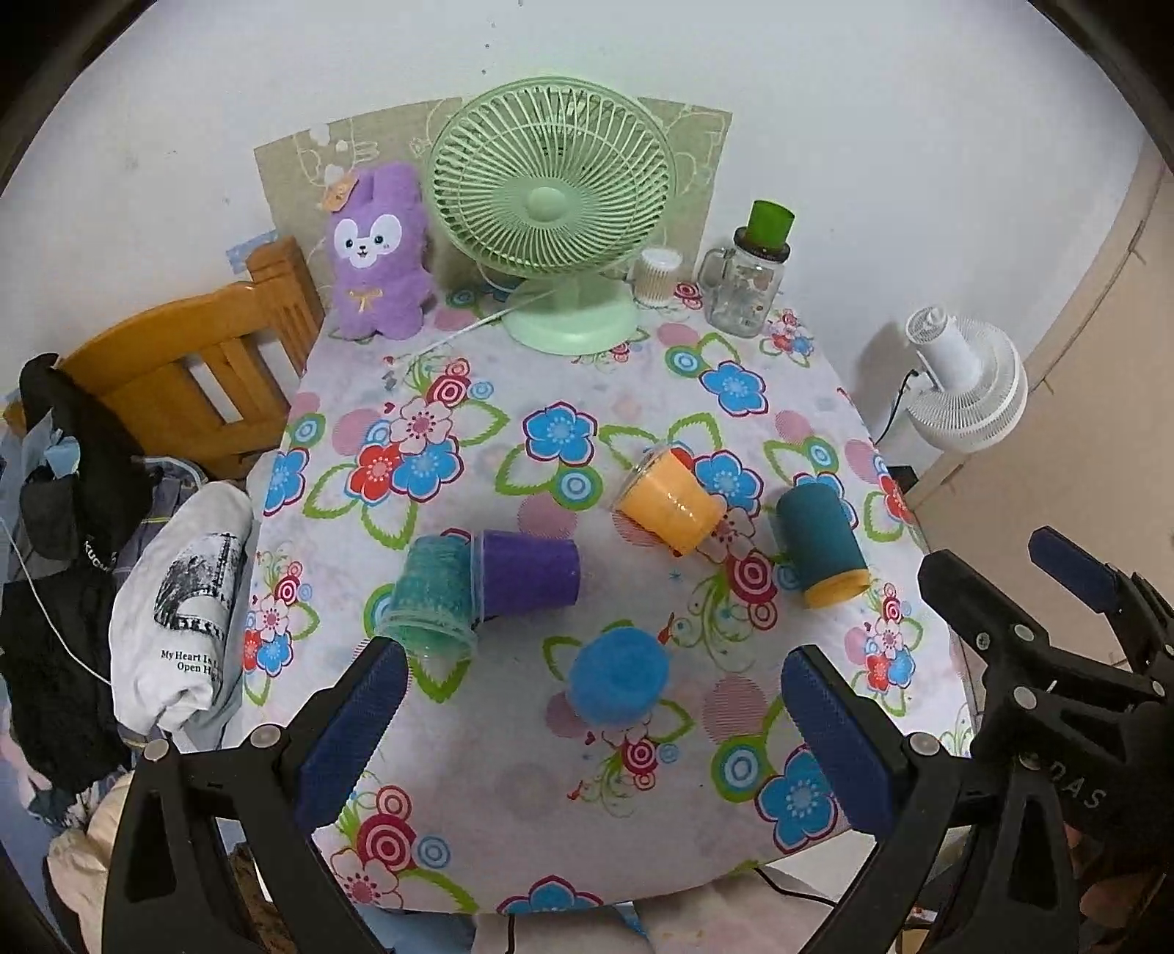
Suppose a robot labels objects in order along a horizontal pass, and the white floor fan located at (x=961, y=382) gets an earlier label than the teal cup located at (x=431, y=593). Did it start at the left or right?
Right.
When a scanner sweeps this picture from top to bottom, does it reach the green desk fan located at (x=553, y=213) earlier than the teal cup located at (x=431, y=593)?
Yes.
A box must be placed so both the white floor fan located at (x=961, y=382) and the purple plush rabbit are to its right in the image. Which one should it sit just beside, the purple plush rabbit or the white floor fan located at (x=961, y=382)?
The purple plush rabbit.
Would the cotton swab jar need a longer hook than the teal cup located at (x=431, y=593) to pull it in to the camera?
Yes.
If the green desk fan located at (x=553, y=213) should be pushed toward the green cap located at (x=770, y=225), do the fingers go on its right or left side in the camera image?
Left.
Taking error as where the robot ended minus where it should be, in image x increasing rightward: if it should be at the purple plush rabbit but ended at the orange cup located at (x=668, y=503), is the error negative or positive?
Positive.
